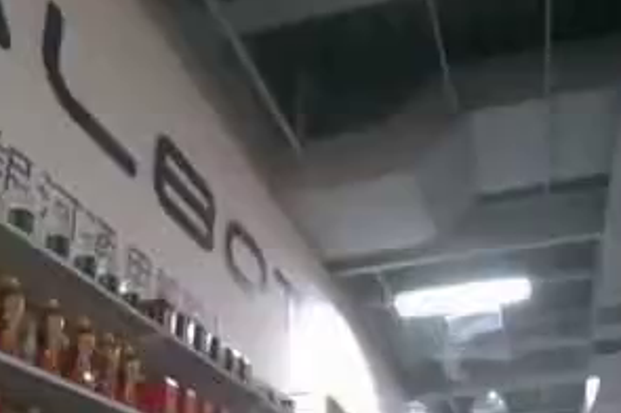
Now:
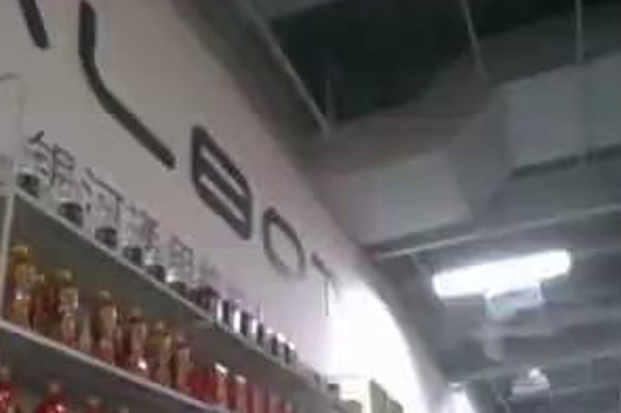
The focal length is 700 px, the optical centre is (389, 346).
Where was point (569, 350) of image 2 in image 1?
[528, 375]
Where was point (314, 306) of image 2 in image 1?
[273, 321]
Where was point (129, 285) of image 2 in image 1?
[79, 295]
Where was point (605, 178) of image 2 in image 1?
[568, 209]
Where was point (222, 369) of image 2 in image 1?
[172, 383]
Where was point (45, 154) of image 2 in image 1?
[0, 156]
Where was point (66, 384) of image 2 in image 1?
[5, 394]
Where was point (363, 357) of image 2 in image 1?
[320, 373]
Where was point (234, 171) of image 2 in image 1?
[199, 183]
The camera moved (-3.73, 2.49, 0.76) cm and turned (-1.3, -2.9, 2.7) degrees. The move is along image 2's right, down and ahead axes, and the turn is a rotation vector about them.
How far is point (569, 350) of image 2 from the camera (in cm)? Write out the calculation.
Match in image 1: (528, 375)
Lens distortion: small
With the camera's turn undone = (528, 375) rotated by (1.3, 2.9, -2.7) degrees = (566, 352)
Shift in x = 566 - 569 = -3 px, too small to triangulate
Estimated depth ~ 730.5 cm
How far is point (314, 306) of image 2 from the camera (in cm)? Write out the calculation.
Match in image 1: (273, 321)
Lens distortion: small
With the camera's turn undone = (273, 321) rotated by (1.3, 2.9, -2.7) degrees = (308, 310)
Shift in x = 308 - 314 = -6 px, too small to triangulate
Estimated depth ~ 438.3 cm
